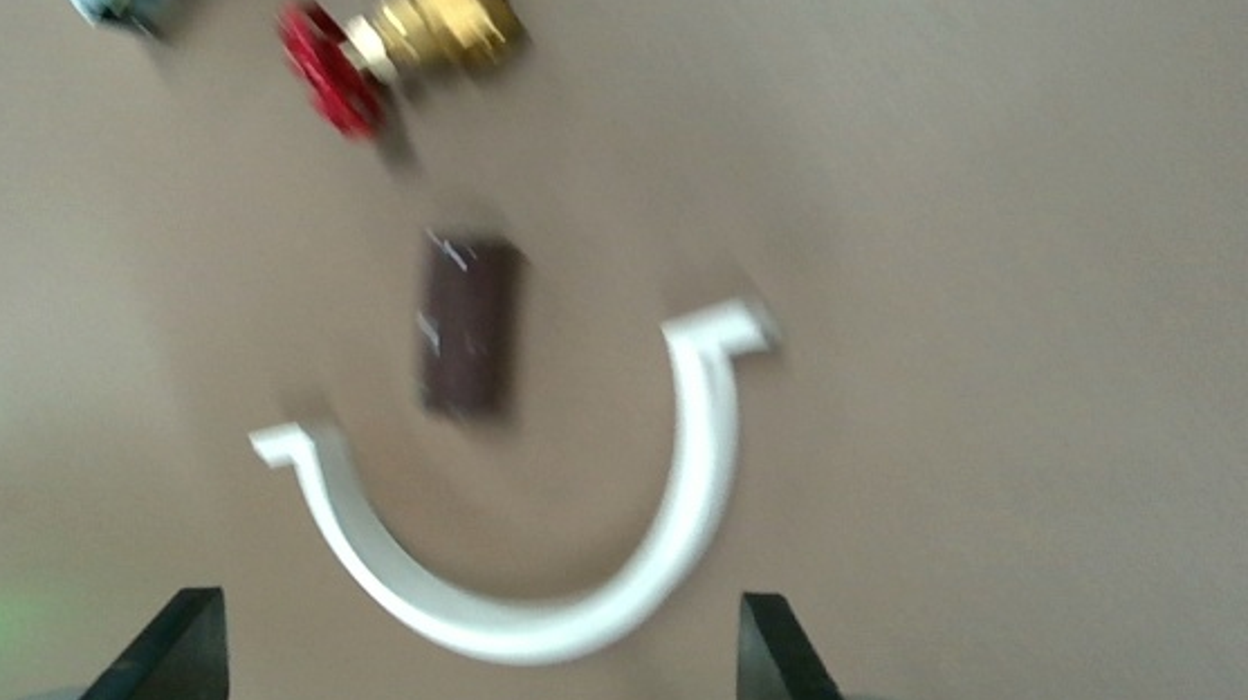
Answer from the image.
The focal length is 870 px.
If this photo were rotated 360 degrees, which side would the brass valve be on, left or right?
left

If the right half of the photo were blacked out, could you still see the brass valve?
yes

